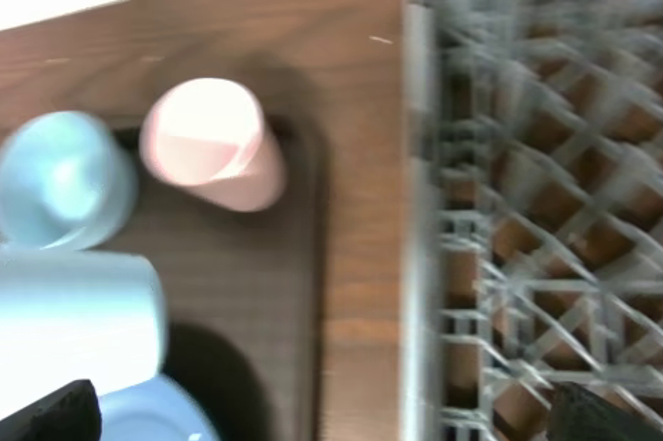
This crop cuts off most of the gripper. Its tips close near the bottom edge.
How far are the gripper fingertips from the light-blue cup @ <61, 186> (centimeters)? Return JSON. -> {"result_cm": 41.7}
